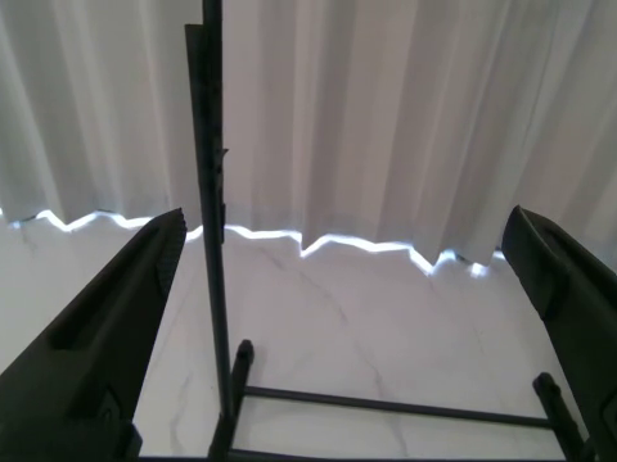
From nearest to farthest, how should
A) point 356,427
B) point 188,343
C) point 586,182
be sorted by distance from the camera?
point 356,427, point 188,343, point 586,182

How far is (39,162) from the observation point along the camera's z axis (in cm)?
131.2

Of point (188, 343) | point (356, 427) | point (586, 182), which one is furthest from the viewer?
point (586, 182)

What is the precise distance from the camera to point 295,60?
1140 millimetres

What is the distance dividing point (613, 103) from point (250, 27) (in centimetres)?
101.2

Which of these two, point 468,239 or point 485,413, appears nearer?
point 485,413

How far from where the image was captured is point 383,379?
0.995 m

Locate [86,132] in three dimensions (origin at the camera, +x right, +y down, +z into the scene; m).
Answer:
(-0.700, -0.311, 1.311)

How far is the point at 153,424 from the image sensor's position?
86.2 cm

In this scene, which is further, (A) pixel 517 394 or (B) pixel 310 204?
(B) pixel 310 204

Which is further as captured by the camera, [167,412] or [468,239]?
[468,239]

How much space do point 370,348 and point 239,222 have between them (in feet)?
2.145

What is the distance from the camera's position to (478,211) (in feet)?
4.313

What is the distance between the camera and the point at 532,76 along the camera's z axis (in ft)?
3.546

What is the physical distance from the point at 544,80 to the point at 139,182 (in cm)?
124.4

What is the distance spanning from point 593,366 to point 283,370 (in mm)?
913

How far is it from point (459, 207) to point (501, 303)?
321mm

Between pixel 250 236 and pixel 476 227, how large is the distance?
0.752 meters

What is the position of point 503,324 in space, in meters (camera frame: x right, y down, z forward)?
(0.557, 0.267, 1.177)

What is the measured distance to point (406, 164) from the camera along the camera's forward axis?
129.0 cm

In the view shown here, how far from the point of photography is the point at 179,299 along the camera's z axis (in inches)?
45.50

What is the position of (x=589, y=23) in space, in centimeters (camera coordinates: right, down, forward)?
(70.5, -52.1, 102.8)

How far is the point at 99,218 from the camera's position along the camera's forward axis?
4.744 feet
